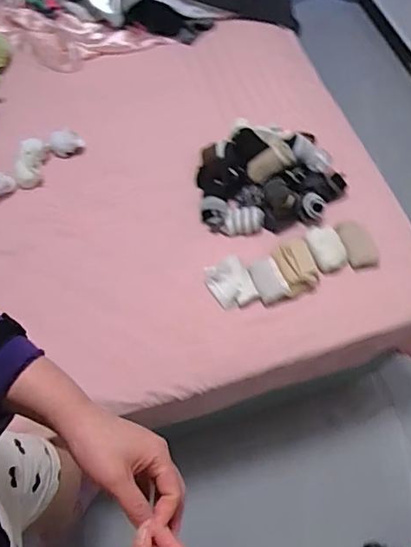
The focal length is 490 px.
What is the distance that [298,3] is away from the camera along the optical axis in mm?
2467

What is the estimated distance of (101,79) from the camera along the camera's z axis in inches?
55.43

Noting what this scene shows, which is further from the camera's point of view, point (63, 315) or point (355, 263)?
point (355, 263)

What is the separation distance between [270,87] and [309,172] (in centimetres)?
38.5

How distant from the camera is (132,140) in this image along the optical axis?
126.7cm

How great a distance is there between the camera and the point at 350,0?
2426 millimetres

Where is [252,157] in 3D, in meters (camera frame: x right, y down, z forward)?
(0.106, -0.263, 1.123)

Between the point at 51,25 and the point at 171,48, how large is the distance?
362mm

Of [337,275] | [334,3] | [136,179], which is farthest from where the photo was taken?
[334,3]

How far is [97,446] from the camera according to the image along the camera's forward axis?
1.347ft

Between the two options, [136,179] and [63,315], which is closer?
[63,315]

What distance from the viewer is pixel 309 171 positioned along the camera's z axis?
1.126 metres

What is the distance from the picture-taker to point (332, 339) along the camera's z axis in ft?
3.319

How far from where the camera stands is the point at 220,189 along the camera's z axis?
1155 mm

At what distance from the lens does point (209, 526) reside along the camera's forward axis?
1583 millimetres

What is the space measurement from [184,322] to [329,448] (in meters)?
0.923

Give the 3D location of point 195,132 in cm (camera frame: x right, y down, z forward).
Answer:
(-2.6, -36.0, 126.4)

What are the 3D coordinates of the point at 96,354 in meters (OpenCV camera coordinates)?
(-0.216, 0.160, 0.966)

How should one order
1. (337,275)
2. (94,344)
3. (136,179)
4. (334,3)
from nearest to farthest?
(94,344) → (337,275) → (136,179) → (334,3)

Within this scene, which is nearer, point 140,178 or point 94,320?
point 94,320

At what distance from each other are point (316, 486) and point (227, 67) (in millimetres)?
1337

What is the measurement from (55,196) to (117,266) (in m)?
0.250

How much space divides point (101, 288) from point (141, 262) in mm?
108
